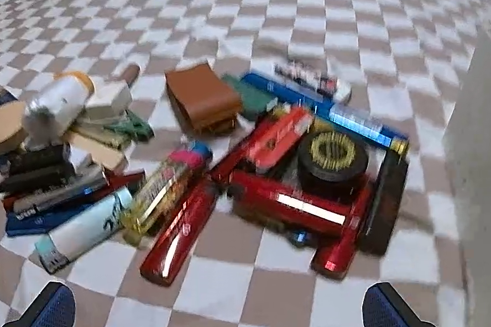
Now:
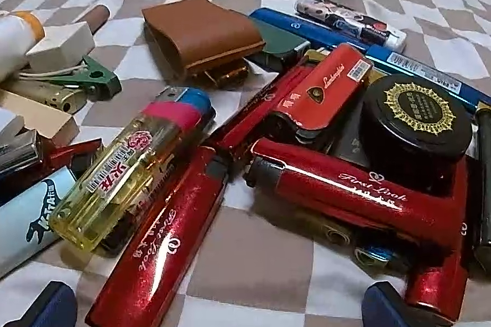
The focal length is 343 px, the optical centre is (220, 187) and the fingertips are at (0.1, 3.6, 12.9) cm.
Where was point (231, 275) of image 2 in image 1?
[216, 247]
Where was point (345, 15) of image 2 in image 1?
[308, 75]
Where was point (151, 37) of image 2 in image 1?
[171, 94]
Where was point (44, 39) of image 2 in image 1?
[95, 94]
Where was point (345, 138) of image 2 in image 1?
[289, 169]
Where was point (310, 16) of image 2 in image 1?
[283, 75]
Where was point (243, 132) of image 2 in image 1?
[227, 167]
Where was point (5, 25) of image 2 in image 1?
[68, 84]
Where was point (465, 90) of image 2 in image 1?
[385, 131]
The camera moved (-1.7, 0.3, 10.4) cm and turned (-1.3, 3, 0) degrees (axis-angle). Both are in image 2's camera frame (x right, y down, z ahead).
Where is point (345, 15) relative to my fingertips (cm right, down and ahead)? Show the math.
Same point in image 1: (308, 75)
Lens distortion: too large to triangulate
Estimated depth ≈ 19.3 cm
Right of the camera ≈ 8.2 cm
Down from the camera ≈ -11.3 cm
Offset = (right, down, depth) - fingertips = (8.2, -11.3, 19.3) - (0.1, 3.6, 12.9) = (8.1, -14.9, 6.4) cm
Would the fingertips close on that exact spot? no
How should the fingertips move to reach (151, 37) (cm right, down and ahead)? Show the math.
Same point in image 1: (171, 94)
Lens distortion: too large to triangulate
Estimated depth ≈ 20.9 cm
Right of the camera ≈ -4.6 cm
Down from the camera ≈ -10.0 cm
Offset = (right, down, depth) - fingertips = (-4.6, -10.0, 20.9) - (0.1, 3.6, 12.9) = (-4.7, -13.6, 8.0) cm
Would the fingertips close on that exact spot? no
